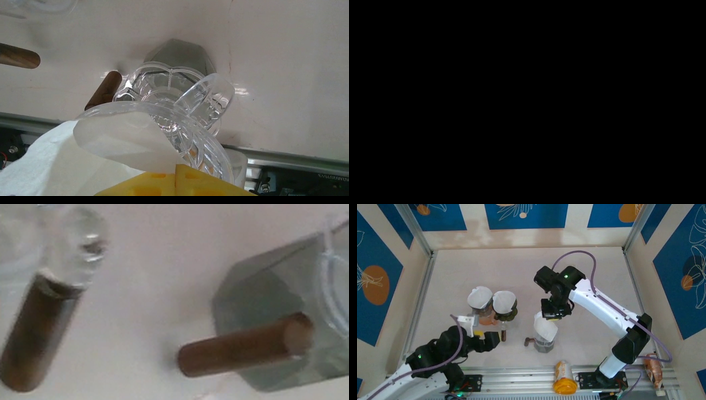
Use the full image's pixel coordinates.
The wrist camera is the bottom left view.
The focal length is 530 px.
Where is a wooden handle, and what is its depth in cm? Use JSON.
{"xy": [247, 346], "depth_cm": 25.9}
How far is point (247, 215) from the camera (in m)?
0.390
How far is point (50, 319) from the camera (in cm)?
20.5
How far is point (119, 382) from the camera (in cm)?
29.2
